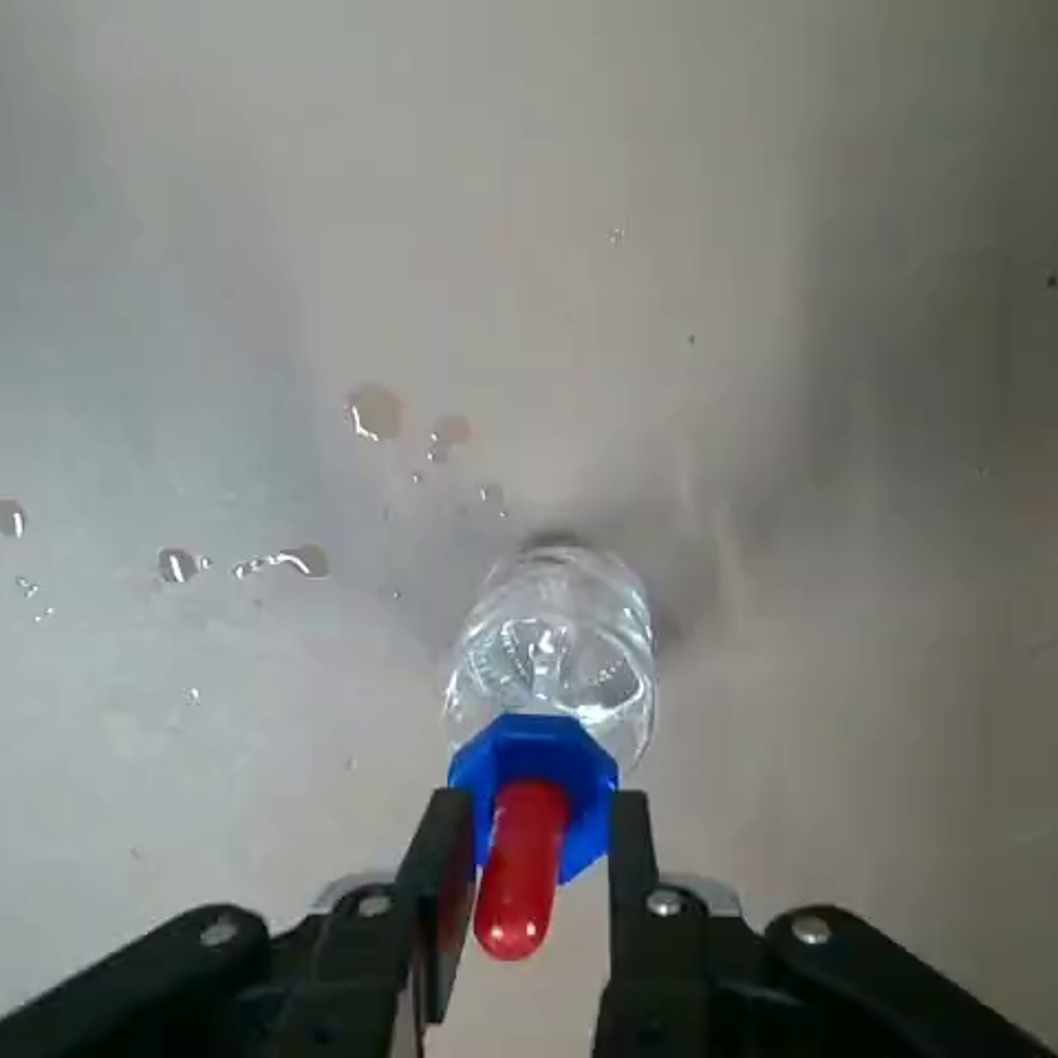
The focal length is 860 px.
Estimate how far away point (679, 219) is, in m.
0.242
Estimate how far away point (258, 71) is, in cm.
23.8
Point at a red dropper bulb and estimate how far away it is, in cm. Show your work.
Position in the image: (516, 882)
Edges: (503, 960), (537, 780)
Apparent span = √((537 - 503)² + (960 - 780)²) = 183 px
Physical span ≈ 3.4 cm
Distance from the camera = focal length × physical span / apparent span = 860 × 3.4 / 183 = 16.0 cm
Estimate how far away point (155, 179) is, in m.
0.247
